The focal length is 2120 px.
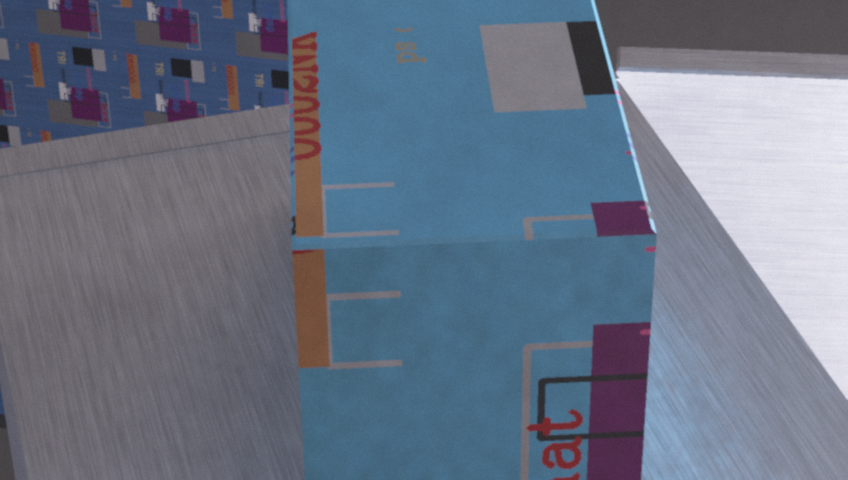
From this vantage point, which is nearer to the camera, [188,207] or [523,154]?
[523,154]

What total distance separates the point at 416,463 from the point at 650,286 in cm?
5.9

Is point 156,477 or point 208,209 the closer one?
point 156,477

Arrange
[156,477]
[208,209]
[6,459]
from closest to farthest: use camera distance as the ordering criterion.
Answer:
[156,477] < [208,209] < [6,459]

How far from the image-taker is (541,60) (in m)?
0.431

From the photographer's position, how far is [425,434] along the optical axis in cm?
40.4

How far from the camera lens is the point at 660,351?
20.12 inches

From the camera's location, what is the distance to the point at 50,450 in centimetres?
48.3

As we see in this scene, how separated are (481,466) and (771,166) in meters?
0.255

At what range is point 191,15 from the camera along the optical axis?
102.9cm

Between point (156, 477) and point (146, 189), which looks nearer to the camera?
point (156, 477)

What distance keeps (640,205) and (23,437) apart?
17.3 cm

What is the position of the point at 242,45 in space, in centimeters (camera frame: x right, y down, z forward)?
(-8.8, -9.5, 103.2)

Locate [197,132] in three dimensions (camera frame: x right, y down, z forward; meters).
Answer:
(-0.064, -0.030, 0.595)

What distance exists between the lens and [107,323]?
52.3cm

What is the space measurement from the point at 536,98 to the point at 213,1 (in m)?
0.621

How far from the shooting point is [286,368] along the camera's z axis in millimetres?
507

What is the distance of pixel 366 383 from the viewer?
0.396m

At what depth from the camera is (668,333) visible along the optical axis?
1.696ft

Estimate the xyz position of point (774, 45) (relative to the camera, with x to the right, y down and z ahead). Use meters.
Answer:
(0.307, -0.171, 1.856)

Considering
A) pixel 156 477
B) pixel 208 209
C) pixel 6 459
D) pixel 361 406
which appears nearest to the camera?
pixel 361 406

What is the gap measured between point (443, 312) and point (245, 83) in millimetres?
668

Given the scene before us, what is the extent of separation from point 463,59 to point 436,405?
0.075 m
